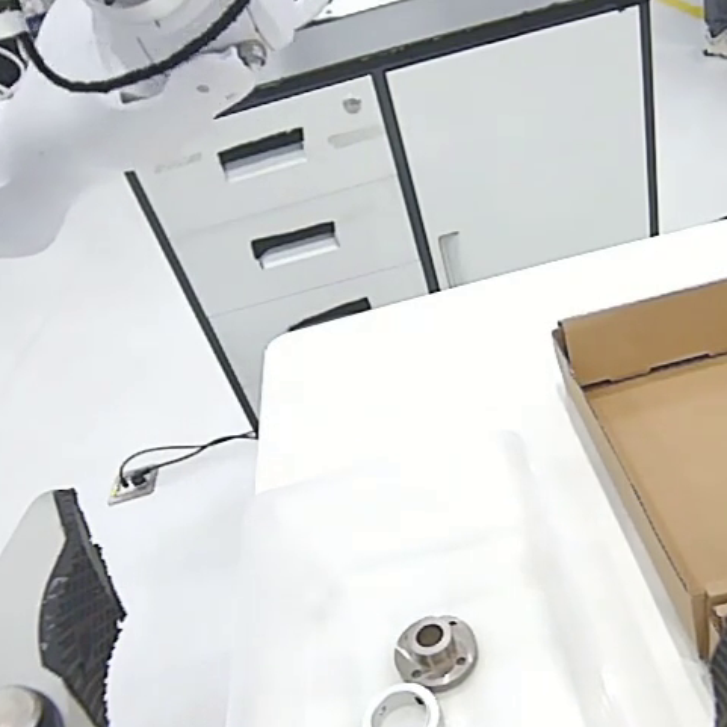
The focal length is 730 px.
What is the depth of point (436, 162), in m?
1.034
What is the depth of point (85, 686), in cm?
9.1
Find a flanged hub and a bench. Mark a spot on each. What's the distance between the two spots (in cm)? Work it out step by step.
Flanged hub: at (434, 644), depth ≈ 48.7 cm
Bench: at (440, 404), depth ≈ 70.8 cm
Offset across the image ≈ 17.3 cm
Depth offset = 70.8 - 48.7 = 22.1 cm
Straight-line distance = √(offset across the image² + depth offset²) = √(17.3² + 22.1²) = 28.1 cm
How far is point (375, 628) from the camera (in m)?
0.520
